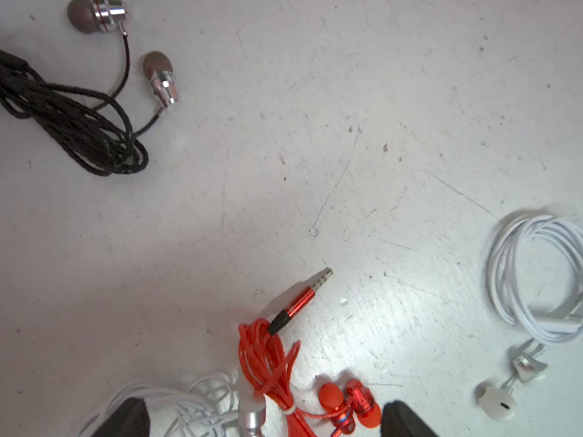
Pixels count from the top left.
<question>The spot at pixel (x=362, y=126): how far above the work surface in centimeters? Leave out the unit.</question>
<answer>0.0</answer>
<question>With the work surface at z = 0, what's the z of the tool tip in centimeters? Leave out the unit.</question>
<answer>5.0</answer>
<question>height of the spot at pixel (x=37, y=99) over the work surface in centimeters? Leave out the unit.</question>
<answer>1.7</answer>
